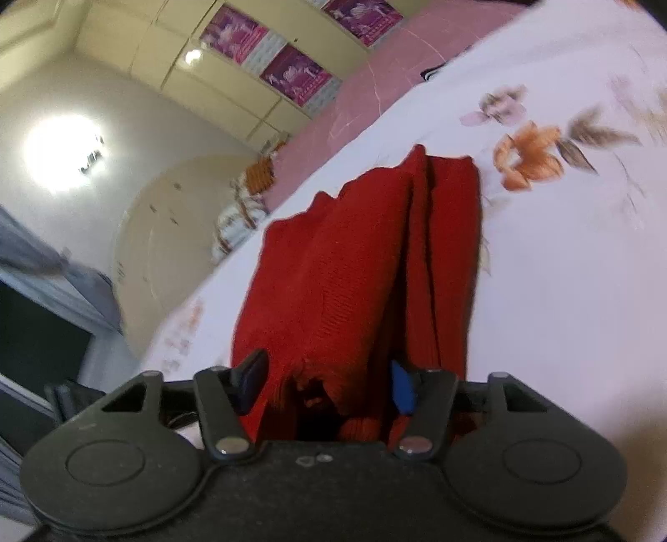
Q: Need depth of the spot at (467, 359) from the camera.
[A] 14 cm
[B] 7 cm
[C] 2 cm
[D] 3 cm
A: [A] 14 cm
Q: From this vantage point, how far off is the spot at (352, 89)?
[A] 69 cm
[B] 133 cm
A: [B] 133 cm
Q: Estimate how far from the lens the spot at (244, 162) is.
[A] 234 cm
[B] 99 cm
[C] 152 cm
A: [A] 234 cm
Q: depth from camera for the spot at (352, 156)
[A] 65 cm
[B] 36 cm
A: [B] 36 cm
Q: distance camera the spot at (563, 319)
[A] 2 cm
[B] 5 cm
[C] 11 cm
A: [C] 11 cm
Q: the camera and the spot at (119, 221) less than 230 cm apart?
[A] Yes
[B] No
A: [A] Yes
